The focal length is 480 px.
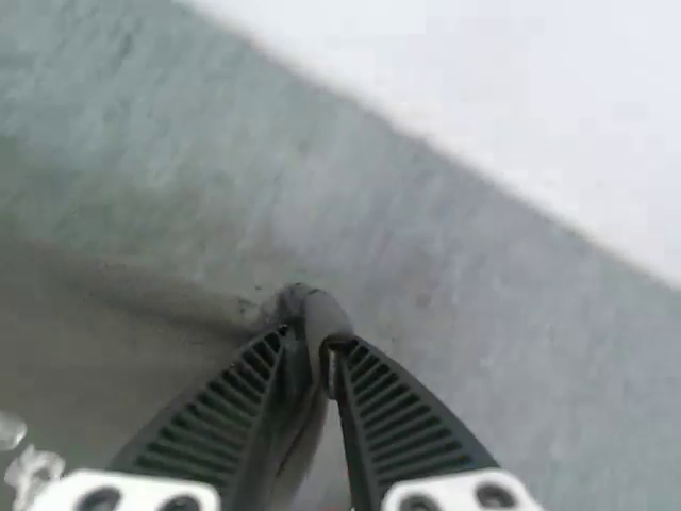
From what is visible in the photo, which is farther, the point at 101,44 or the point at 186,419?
the point at 101,44

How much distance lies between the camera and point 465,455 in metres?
0.085

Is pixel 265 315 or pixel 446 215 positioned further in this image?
pixel 446 215

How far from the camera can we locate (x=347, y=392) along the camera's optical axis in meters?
0.105

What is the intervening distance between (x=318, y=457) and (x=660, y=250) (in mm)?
346

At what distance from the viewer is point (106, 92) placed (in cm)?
26.9

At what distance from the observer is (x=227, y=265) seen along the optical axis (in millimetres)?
275

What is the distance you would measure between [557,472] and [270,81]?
1.096 feet

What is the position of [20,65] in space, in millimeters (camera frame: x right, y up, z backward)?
(-175, 101, -253)

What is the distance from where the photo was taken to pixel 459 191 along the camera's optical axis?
364 millimetres

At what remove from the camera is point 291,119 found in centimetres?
31.6

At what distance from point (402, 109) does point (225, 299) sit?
190 mm

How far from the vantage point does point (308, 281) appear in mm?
294

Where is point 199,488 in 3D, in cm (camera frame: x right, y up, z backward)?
(-2.3, -3.5, -7.3)

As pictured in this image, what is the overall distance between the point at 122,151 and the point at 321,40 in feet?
0.484

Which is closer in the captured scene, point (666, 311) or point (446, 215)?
point (446, 215)

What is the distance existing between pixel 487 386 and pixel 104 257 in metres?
0.254

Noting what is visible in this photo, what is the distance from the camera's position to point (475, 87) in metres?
0.327

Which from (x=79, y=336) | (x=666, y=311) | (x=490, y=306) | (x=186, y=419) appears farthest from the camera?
(x=666, y=311)

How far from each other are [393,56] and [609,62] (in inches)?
5.16

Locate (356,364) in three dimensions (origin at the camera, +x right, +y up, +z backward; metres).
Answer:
(0.001, -0.026, -0.115)

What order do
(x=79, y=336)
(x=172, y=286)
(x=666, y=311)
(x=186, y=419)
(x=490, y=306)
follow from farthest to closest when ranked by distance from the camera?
(x=666, y=311) > (x=490, y=306) > (x=172, y=286) > (x=79, y=336) > (x=186, y=419)

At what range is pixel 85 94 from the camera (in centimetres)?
26.4
